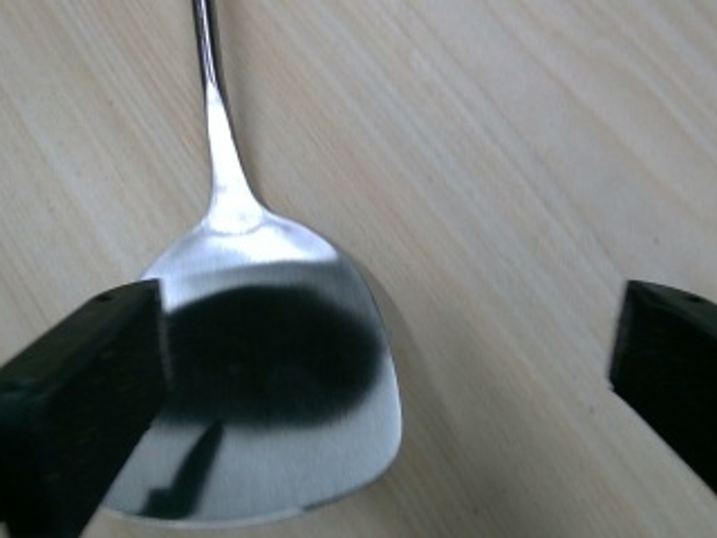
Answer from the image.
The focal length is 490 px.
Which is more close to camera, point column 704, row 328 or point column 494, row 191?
point column 704, row 328
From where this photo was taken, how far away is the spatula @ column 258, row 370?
13.1 cm
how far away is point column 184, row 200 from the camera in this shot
15.0 cm
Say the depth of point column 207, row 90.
15.0 cm
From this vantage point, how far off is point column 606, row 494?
13.6 cm
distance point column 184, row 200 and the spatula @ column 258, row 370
5.9 cm
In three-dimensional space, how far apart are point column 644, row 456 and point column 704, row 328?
8.2 cm
